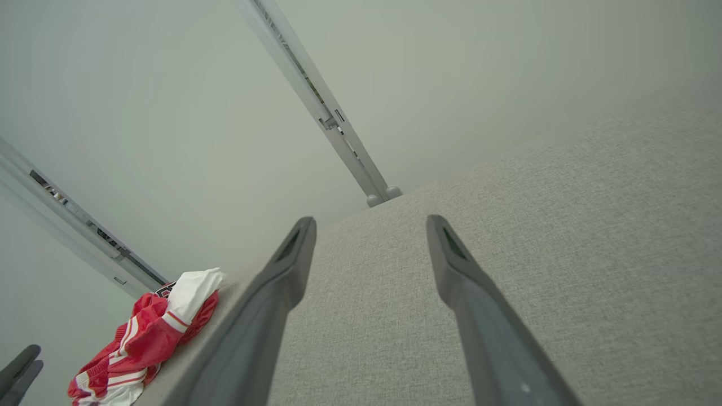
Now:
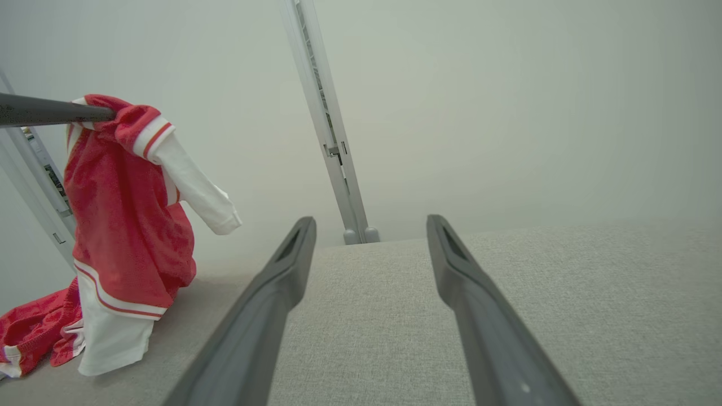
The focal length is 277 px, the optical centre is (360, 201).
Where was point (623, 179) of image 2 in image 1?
[647, 52]
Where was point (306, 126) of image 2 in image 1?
[297, 107]
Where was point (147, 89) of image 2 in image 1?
[143, 123]
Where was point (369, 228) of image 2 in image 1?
[389, 187]
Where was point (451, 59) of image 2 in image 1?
out of view
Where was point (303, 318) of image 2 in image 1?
[339, 286]
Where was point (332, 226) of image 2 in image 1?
[353, 194]
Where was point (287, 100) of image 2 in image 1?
[270, 87]
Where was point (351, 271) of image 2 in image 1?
[374, 231]
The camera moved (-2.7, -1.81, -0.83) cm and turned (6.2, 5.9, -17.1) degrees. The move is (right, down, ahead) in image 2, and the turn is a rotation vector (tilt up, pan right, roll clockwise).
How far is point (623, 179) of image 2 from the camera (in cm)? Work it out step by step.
Same point in image 1: (647, 52)
Lens distortion: too large to triangulate
Depth ≈ 65.0 cm
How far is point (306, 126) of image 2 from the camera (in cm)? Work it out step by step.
Same point in image 1: (297, 107)
Lens distortion: small
Without the rotation = (297, 107) rotated by (-6.2, -5.9, 17.1) degrees = (295, 119)
Parallax in x = 295 − 306 = -11 px
Pixels from centre = 295 − 360 = -65 px
Depth = (focal length × move right − pixels from centre × move ahead) / parallax = (277 × (-2.7) − (-65) × (-0.83)) / (-11) = (-747.9 − 53.95) / (-11) = -801.85 / (-11) = 72.9 cm
